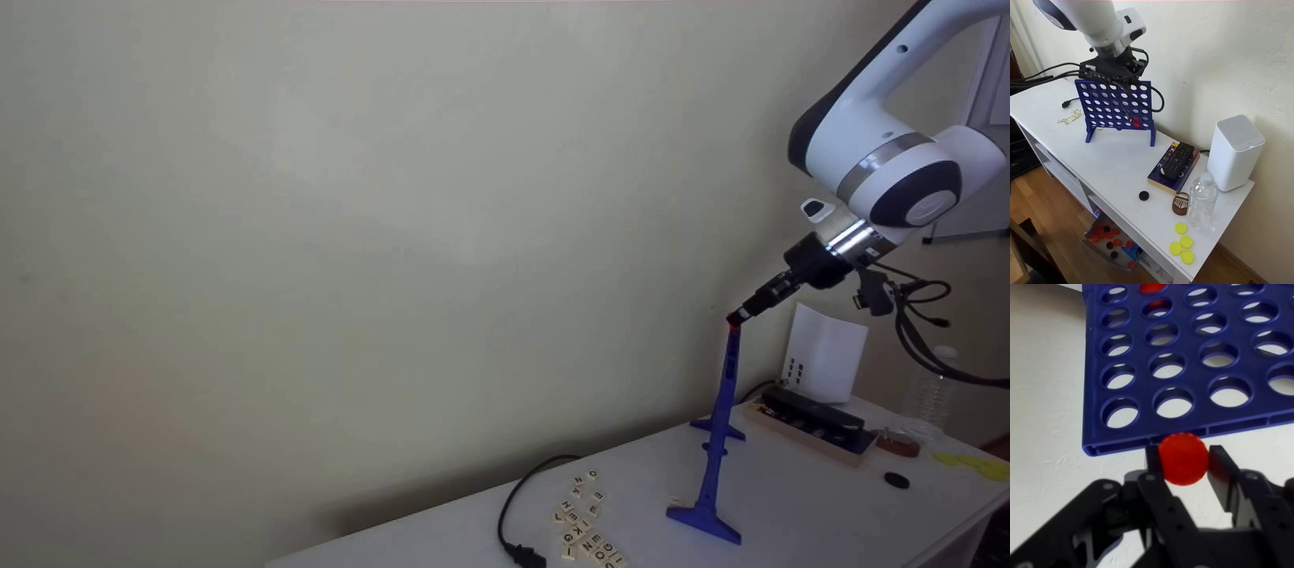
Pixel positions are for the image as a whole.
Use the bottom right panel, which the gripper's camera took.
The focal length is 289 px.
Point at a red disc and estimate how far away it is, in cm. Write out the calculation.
Position in the image: (1183, 461)
Edges: (1179, 433), (1190, 484)
Apparent span = sqrt((1190 - 1179)**2 + (484 - 433)**2) = 52 px
True span ~ 2.9 cm
Depth = focal length * true span / apparent span = 289 * 2.9 / 52 = 16.1 cm
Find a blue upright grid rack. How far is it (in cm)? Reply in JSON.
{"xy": [1147, 428], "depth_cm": 17.5}
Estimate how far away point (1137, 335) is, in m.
0.219
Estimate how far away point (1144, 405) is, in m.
0.184
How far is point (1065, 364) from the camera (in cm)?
36.3
